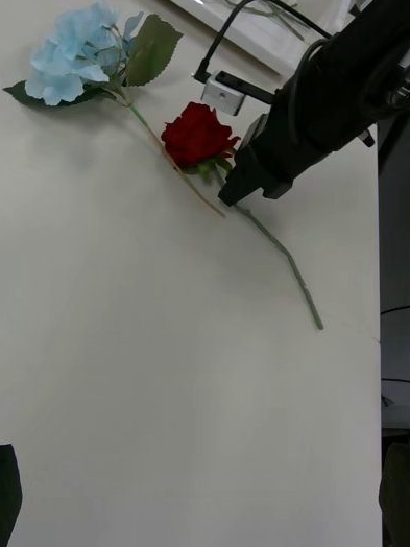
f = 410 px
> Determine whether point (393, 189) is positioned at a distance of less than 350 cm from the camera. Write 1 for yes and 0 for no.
1
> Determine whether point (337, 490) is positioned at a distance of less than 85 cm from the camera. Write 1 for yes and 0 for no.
1
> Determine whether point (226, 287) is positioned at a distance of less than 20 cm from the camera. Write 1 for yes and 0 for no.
0
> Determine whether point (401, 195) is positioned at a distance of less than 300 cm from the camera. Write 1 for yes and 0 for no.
1
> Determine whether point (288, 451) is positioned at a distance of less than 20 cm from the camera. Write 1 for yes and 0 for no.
0
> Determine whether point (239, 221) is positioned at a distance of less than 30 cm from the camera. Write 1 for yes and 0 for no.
0
